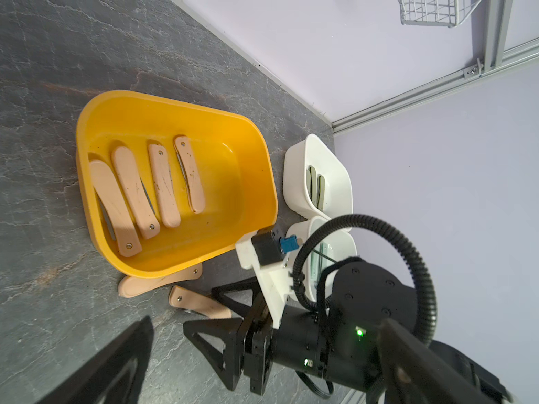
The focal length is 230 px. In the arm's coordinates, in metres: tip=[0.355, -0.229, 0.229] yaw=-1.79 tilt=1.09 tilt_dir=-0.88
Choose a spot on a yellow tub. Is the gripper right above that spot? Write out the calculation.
Yellow tub: at (130, 119)
Going straight down, the gripper lands at: (93, 304)
Offset right in the picture: about -0.008 m (as if seen from straight overhead; perspective puts the point's pixel right of the landing spot)
Offset up in the picture: about 0.174 m
Picture right, in the arm's axes = (cos(yaw), sin(yaw)) = (cos(-1.79), sin(-1.79)) = (-0.217, -0.976)
Picture up, in the arm's axes = (-sin(yaw), cos(yaw)) = (0.976, -0.217)
Move = offset right * picture right + offset up * picture up = -0.008 * (-0.217, -0.976) + 0.174 * (0.976, -0.217) = (0.172, -0.030) m
New position = tip + move = (0.355, -0.229) + (0.172, -0.030) = (0.527, -0.259) m
Distance to move = sqrt(0.172^2 + (-0.030)^2) = 0.175 m
Lined up (within 0.02 m)? 0.175 >= 0.02, so no
